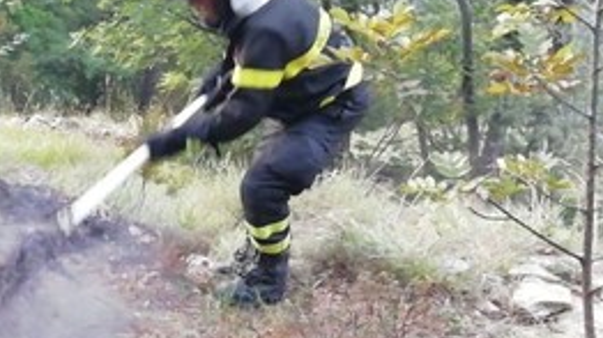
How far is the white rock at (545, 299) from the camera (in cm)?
492.2
